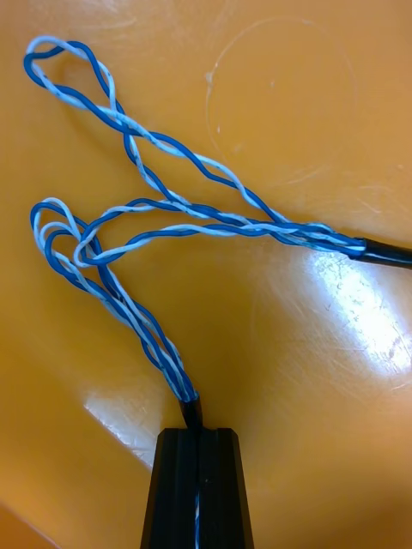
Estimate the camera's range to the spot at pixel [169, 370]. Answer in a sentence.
The camera is separated from the spot at pixel [169, 370] by 94 millimetres.

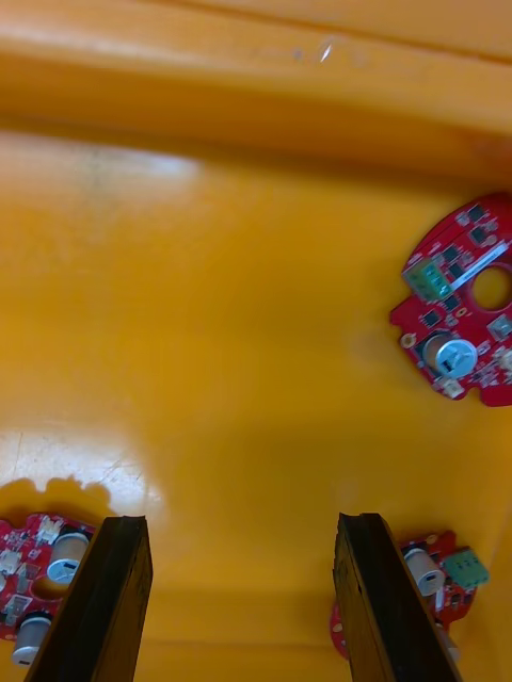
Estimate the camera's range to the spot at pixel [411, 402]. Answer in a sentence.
The camera is separated from the spot at pixel [411, 402] by 200 millimetres.

